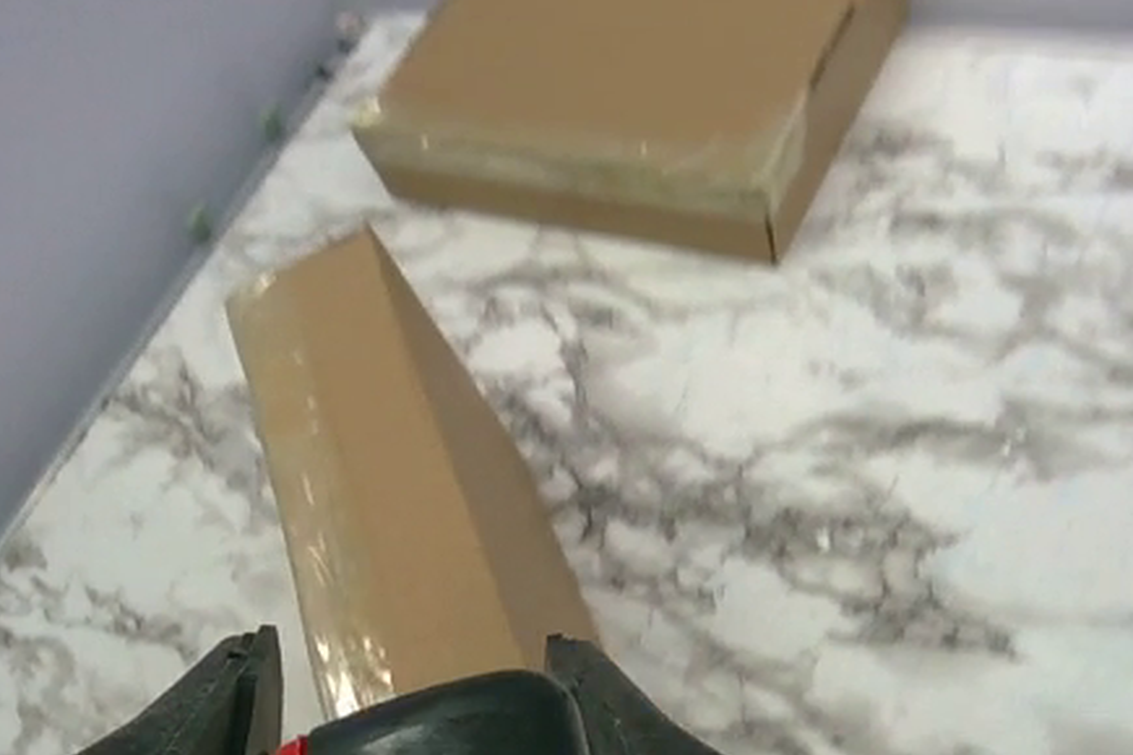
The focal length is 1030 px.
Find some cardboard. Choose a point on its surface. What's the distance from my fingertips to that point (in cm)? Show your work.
Where the fingertips would meet: pixel (421, 667), depth ≈ 14.9 cm
Cardboard: pixel (647, 82), depth ≈ 53.5 cm
Forward = object depth - fingertip depth = 53.5 - 14.9 = 38.6 cm
Right of the fingertips ≈ 10.4 cm
Down from the fingertips ≈ -25.7 cm
Distance = √(forward² + right² + down²) = √(38.6² + 10.4² + (-25.7)²) = 47.5 cm
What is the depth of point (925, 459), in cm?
45.2
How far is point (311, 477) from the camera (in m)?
0.333
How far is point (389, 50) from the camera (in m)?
0.743
